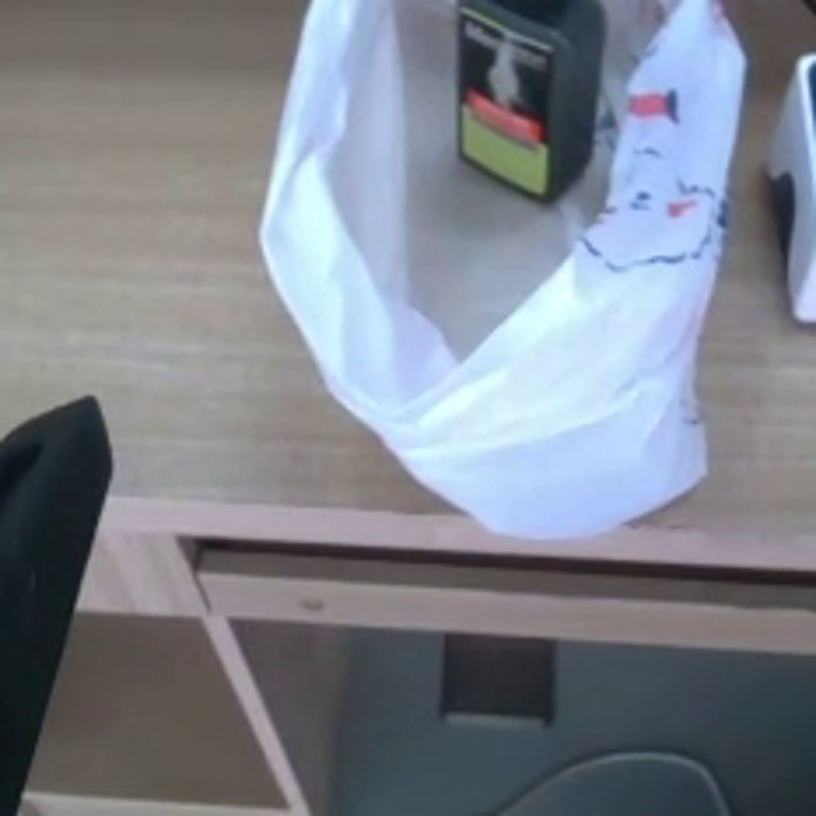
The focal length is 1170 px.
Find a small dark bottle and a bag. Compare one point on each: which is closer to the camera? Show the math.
Small dark bottle: at (534, 22), depth ≈ 49.6 cm
Bag: at (565, 341), depth ≈ 39.6 cm
Comparison: 39.6 < 49.6
Answer: bag
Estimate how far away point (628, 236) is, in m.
0.426
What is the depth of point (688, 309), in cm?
43.2
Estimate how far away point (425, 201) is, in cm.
56.7
